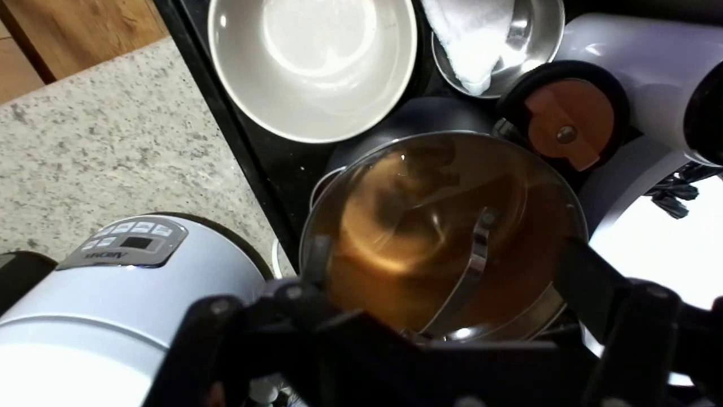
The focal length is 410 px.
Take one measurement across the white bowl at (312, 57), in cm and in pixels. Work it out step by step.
Physical size ≈ 14.9 cm
Edges: (216, 71), (411, 71)
Size in pixels = 411 − 216 = 195 px
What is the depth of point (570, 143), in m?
0.264
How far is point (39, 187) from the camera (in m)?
0.522
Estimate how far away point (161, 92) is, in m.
0.462
